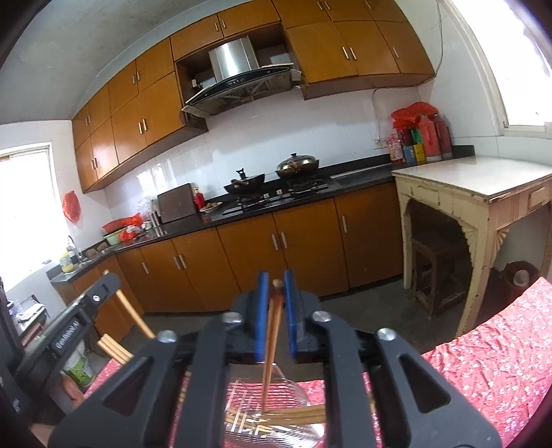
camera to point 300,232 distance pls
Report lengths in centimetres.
127.6 centimetres.
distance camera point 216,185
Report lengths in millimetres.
1835 millimetres.
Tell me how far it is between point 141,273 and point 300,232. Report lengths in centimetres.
138.0 centimetres.
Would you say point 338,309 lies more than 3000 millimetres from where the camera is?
Nope.
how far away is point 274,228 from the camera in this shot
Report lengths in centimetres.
128.4 centimetres.
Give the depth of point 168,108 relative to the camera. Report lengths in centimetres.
131.2 centimetres.
